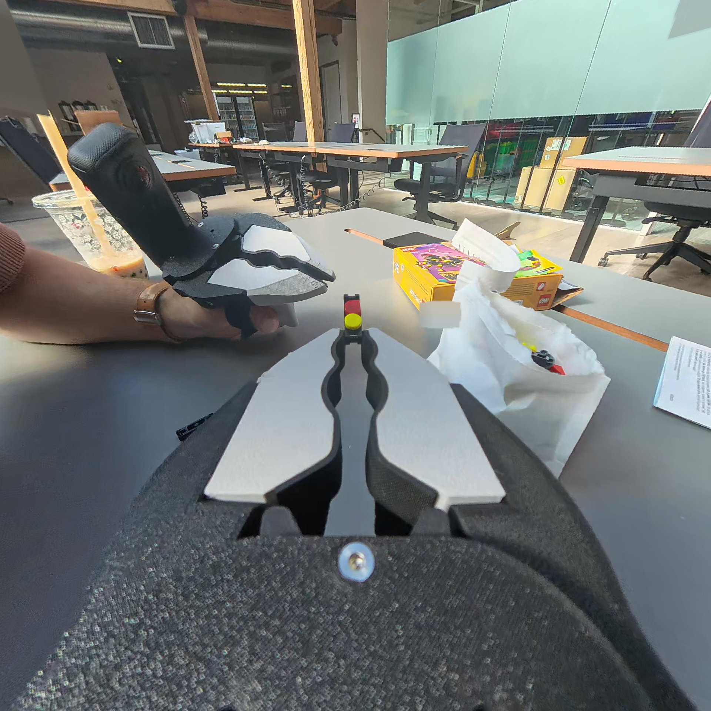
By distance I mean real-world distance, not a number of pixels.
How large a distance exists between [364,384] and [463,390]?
0.179 m

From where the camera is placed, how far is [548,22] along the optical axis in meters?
2.802

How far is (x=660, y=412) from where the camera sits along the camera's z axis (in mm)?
230

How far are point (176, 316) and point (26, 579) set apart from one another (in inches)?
8.17

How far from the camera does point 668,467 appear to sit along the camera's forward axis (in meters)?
0.194

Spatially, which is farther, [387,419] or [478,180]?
[478,180]

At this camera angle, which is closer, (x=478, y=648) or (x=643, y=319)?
(x=478, y=648)

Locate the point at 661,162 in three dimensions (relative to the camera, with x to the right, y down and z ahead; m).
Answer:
(1.160, -0.732, 1.131)

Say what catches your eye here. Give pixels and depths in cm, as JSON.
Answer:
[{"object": "grey table", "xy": [96, 404], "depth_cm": 25.9}, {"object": "yellow round stud", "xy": [351, 315], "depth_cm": 13.9}, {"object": "white bag", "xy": [511, 369], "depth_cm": 17.1}]

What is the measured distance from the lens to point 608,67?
2.610 meters

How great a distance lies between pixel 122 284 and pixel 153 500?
33.0cm

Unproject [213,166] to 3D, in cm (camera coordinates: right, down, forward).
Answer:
(-76.8, -102.4, 161.3)

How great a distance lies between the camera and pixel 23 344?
1.100 ft

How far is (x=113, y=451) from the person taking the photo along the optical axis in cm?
22.0

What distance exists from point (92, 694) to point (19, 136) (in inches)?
101.16

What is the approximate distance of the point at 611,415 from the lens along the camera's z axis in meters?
0.230

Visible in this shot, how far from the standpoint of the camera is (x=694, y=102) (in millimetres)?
2337

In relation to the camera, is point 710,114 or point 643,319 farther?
point 710,114
